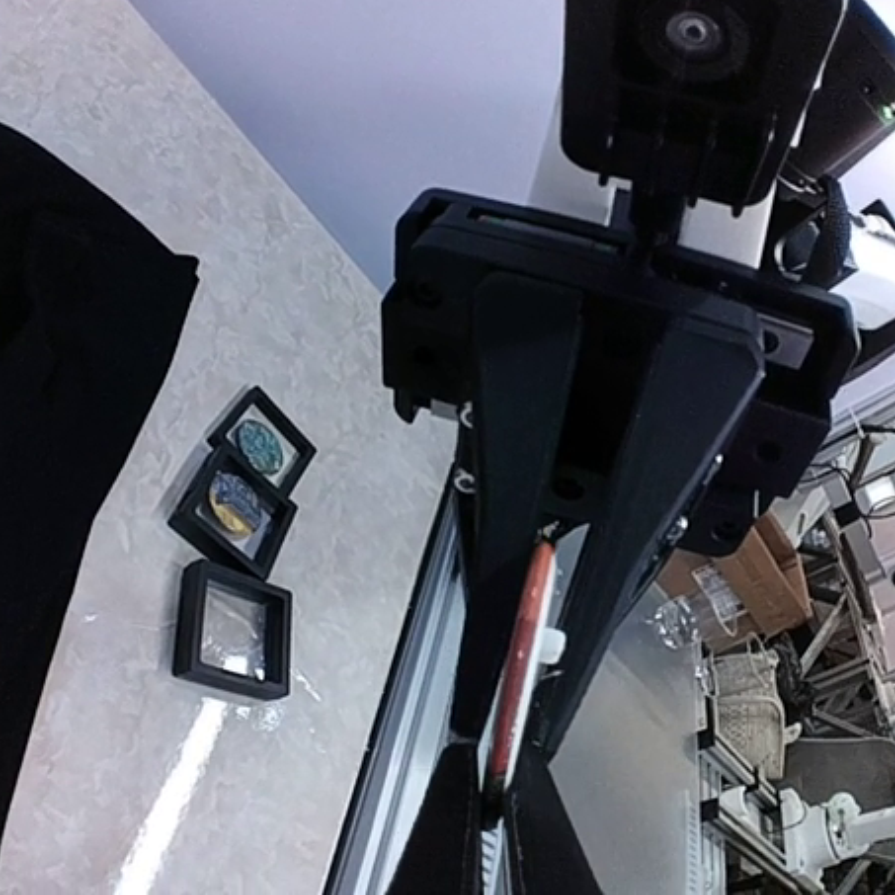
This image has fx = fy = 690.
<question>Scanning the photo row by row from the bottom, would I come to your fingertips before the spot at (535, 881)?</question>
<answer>No</answer>
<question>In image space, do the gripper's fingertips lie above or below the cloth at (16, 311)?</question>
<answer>Below</answer>
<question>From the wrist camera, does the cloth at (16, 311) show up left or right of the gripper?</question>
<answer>Left</answer>
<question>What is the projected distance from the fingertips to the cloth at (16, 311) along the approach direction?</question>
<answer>Around 27.2 centimetres</answer>
